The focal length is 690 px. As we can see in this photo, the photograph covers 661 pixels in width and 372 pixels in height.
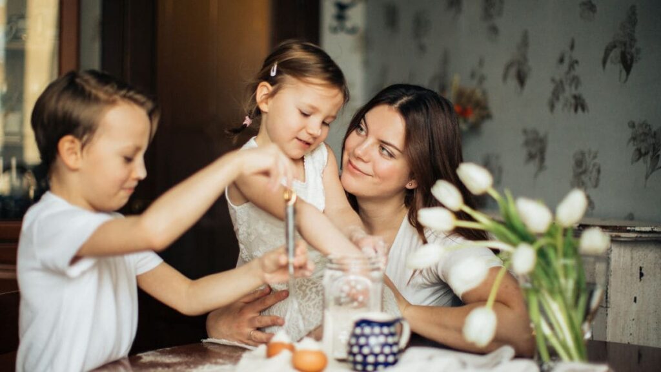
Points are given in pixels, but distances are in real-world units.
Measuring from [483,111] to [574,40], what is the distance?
2.02 feet

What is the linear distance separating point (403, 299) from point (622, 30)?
5.39 feet

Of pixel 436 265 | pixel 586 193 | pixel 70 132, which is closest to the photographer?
pixel 70 132

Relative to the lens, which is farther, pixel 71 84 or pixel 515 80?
pixel 515 80

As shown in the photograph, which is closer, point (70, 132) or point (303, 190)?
point (70, 132)

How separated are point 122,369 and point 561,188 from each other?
87.4 inches

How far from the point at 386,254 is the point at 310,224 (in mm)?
524

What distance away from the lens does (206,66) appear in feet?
10.0

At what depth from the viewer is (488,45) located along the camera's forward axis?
3453mm

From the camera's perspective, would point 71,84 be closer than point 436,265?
Yes

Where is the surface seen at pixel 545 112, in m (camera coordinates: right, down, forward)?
(0.96, -0.33, 3.08)

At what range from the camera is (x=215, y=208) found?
10.3 ft

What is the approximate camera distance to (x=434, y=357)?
120cm

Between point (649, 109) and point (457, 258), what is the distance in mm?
1295

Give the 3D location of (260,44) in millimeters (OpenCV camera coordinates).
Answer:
(-345, -699, 3381)

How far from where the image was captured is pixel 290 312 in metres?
1.45

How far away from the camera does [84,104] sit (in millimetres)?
1202

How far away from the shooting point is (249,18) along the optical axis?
3.30 meters

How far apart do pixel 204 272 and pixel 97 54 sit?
1.06 metres

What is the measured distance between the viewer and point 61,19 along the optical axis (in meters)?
2.69

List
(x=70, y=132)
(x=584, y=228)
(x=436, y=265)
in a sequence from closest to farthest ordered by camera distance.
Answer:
(x=70, y=132) → (x=436, y=265) → (x=584, y=228)

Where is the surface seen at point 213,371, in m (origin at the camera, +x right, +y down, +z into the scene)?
(-0.21, 0.33, 1.22)

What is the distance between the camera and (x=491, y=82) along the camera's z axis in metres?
3.40
